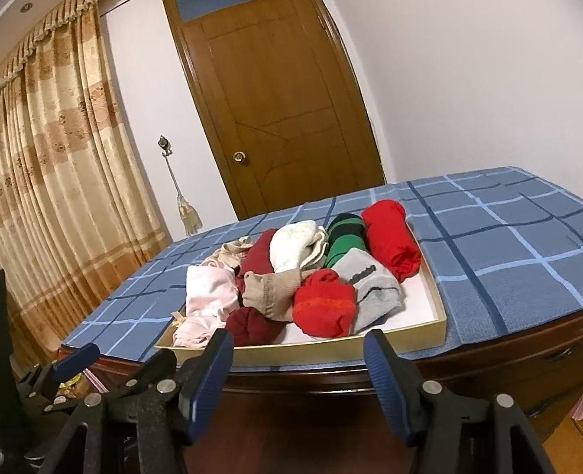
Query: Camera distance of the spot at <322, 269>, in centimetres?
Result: 26.5 cm
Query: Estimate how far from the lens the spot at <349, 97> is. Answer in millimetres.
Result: 1370 mm
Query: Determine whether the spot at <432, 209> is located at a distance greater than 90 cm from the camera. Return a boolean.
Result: false
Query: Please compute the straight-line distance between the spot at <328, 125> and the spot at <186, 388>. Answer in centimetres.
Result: 152.5 cm
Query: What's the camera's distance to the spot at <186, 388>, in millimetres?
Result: 70 mm
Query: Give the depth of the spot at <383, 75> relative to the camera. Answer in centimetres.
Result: 113.1 cm
